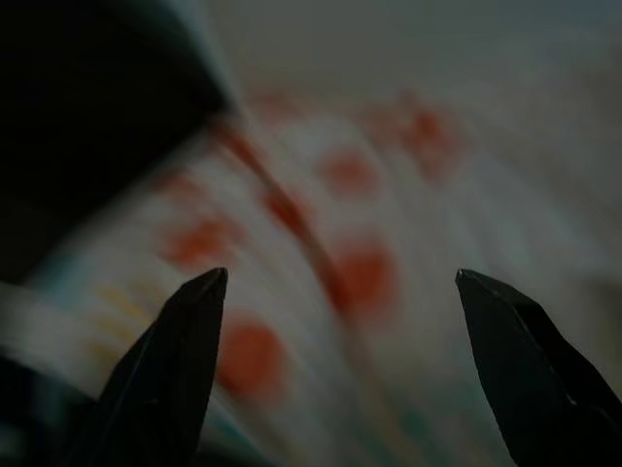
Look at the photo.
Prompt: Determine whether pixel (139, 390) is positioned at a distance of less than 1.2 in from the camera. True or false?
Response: False.

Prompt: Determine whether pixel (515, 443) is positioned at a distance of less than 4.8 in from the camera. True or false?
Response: True.

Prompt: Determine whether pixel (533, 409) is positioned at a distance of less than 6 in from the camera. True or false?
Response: True.

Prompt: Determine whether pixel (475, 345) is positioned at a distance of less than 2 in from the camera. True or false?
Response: False.

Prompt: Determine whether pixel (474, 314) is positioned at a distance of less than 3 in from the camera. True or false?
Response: False.

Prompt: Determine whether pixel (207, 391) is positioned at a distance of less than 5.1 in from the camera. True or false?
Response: True.

